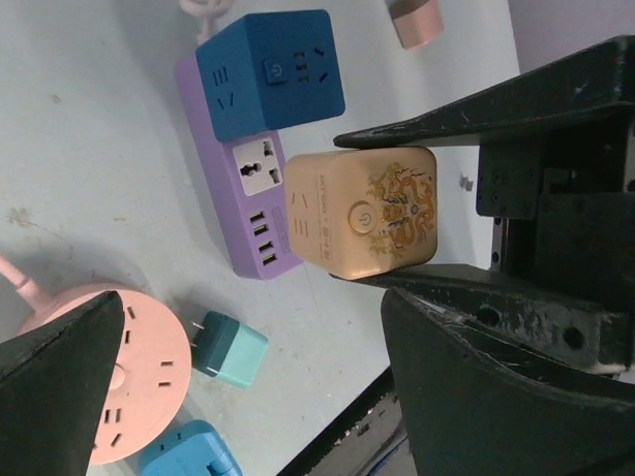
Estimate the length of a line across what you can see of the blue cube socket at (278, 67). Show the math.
Physical size ≈ 8.0 cm
Edge pixels: (203, 85), (336, 55)
Apparent size = √((336 - 203)² + (85 - 55)²) = 136 px
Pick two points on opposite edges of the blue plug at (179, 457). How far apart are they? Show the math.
Physical size ≈ 6.1 cm
Edge pixels: (141, 457), (233, 457)
Apparent size = 233 - 141 = 92 px
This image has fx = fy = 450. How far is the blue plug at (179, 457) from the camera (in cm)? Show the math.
Depth = focal length · physical size / apparent size = 450 · 6.1 / 92 = 29.8 cm
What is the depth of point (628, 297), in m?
0.148
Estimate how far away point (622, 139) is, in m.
0.162
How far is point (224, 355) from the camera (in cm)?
29.7
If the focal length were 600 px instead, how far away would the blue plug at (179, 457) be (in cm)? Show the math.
Depth = focal length · physical size / apparent size = 600 · 6.1 / 92 = 39.8 cm
